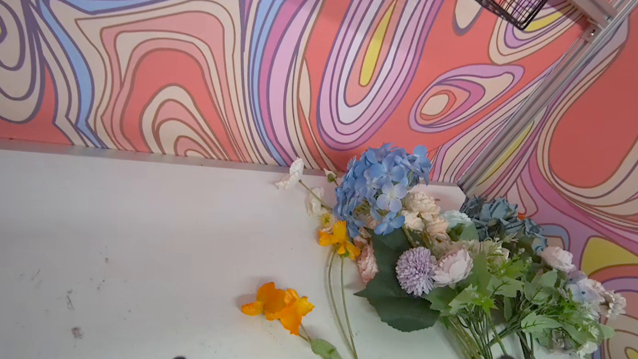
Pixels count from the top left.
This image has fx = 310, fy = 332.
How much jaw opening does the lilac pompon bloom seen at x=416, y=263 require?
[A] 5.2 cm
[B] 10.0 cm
[A] 5.2 cm
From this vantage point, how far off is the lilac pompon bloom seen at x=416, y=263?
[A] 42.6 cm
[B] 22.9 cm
[A] 42.6 cm
